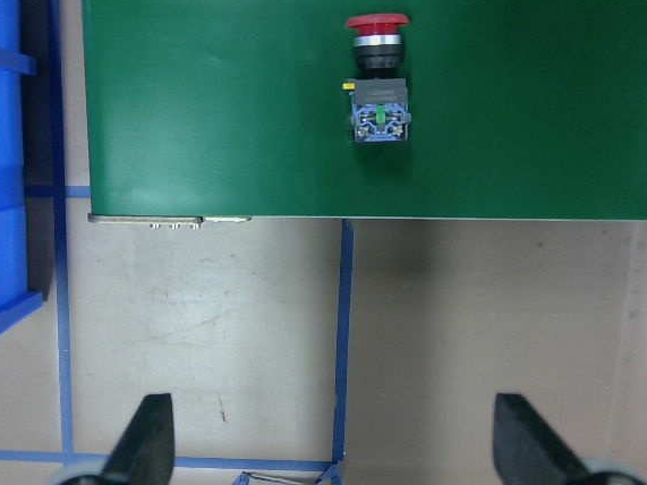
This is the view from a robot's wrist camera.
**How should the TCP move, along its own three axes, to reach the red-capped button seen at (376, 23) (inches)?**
Right: 1.5 inches, up: 6.3 inches and forward: 8.0 inches

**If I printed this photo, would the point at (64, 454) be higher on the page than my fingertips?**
No

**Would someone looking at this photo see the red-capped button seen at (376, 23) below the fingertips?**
No

